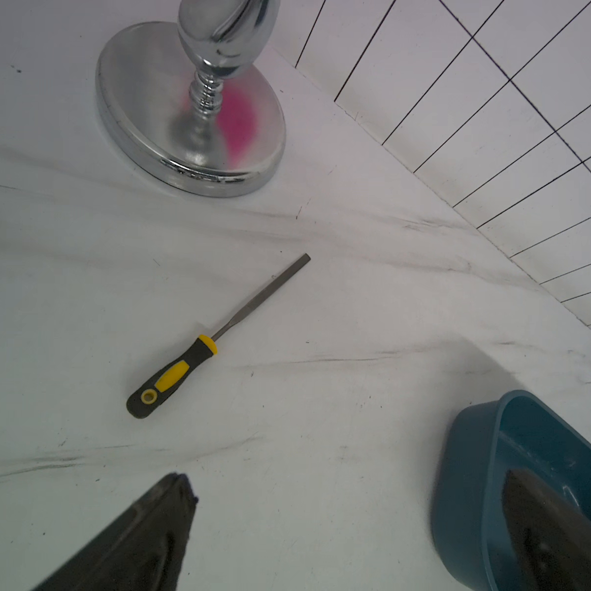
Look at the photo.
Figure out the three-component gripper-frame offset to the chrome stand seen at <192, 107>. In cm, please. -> left: 11.5 cm, then up: 9.5 cm, then forward: 24.4 cm
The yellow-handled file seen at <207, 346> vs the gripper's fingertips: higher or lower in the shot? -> higher
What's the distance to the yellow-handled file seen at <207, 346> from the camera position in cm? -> about 22.8 cm
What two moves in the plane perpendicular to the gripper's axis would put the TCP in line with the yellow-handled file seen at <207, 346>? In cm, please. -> left: 8.7 cm, then down: 4.4 cm
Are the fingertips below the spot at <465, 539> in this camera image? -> no
